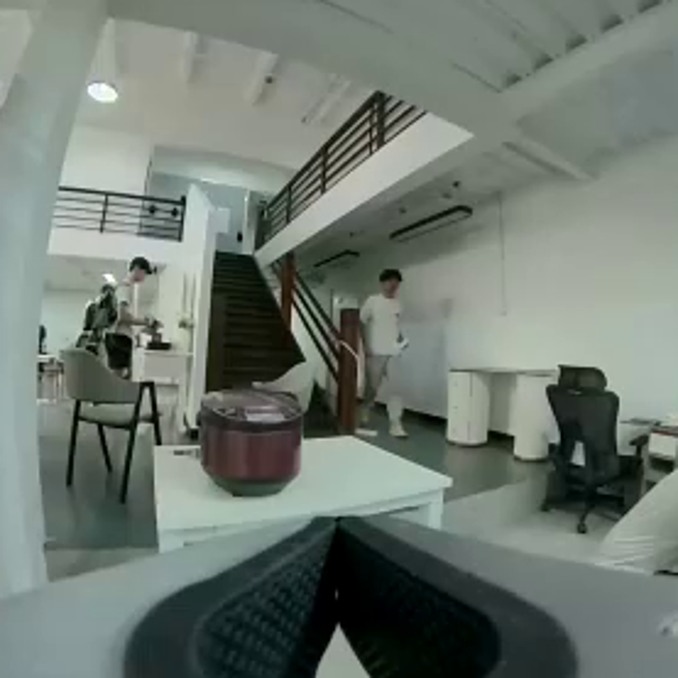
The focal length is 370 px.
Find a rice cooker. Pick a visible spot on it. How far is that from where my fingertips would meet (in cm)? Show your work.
Where the fingertips would meet: at (351, 506), depth ≈ 11.0 cm
Rice cooker: at (248, 444), depth ≈ 78.9 cm
Ahead = object depth - fingertip depth = 78.9 - 11.0 = 67.9 cm
Right of the fingertips ≈ -18.1 cm
Down from the fingertips ≈ 18.4 cm
Straight-line distance = sqrt(ahead^2 + right^2 + down^2) = sqrt(67.9^2 + (-18.1)^2 + 18.4^2) = 72.6 cm
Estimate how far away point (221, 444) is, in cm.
80.3
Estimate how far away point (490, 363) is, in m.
3.63
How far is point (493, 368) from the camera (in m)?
3.35
